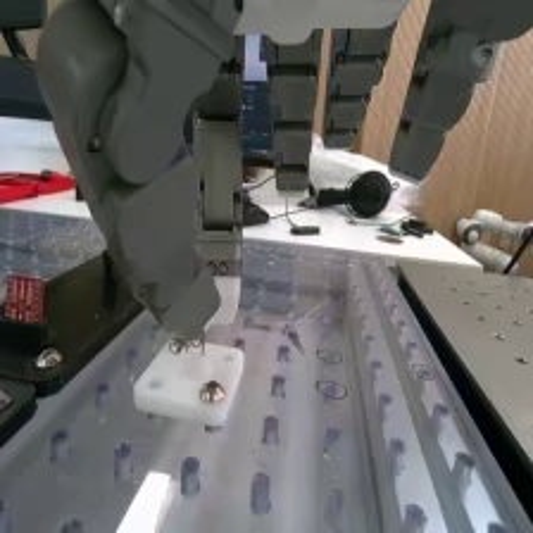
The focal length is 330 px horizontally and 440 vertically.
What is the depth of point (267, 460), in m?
0.116
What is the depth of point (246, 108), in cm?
95.1
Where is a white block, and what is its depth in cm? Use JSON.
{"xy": [172, 384], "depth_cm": 13.5}
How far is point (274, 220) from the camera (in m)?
0.795
